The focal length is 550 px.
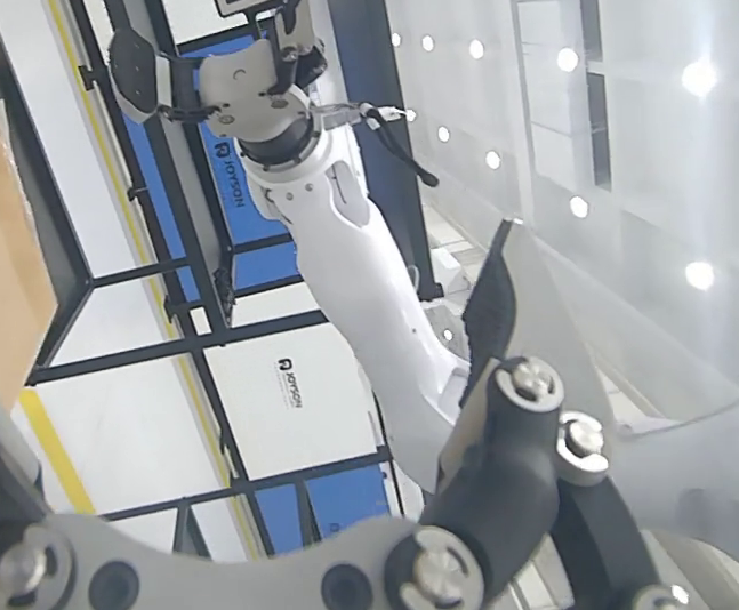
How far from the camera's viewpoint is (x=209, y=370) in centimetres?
331.9

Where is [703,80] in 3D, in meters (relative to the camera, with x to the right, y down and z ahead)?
(2.530, -1.703, 4.486)

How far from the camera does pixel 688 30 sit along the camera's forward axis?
4461 millimetres

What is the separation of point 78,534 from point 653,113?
5623 millimetres

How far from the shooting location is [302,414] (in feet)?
11.981

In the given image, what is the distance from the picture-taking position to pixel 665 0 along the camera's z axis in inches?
176.41

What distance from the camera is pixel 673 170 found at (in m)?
4.951

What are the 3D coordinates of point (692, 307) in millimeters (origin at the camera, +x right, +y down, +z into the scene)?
(2641, -9, 5234)

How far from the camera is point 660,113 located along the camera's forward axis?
4844 millimetres

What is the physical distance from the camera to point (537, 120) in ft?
18.113

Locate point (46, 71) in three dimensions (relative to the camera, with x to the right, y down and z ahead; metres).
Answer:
(-1.473, -1.063, 2.157)

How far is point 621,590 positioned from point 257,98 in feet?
1.054

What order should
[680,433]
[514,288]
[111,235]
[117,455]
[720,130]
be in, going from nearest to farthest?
[514,288] < [680,433] < [117,455] < [111,235] < [720,130]

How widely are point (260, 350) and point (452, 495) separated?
3.372m

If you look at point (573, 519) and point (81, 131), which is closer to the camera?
point (573, 519)

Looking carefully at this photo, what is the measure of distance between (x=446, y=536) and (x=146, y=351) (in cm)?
90.3

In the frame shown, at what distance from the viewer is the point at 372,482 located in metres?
3.582

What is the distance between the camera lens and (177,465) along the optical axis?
112.50 inches

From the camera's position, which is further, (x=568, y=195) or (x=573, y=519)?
(x=568, y=195)

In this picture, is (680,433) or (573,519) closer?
(573,519)

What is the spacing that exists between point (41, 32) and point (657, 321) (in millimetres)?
5399

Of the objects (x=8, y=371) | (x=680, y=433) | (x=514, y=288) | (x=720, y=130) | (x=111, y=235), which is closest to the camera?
(x=514, y=288)

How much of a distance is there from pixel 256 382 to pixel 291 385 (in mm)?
221
